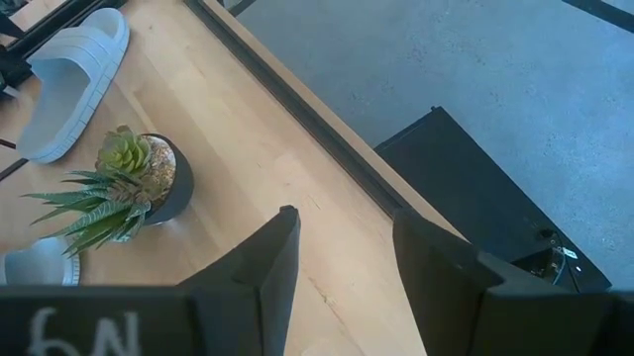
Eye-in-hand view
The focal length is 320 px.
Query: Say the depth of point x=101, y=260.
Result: 38.4 centimetres
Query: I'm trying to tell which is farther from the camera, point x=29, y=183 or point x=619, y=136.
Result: Point x=619, y=136
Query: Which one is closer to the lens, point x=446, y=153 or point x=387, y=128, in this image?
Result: Point x=446, y=153
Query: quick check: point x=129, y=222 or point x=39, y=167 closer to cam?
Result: Point x=129, y=222
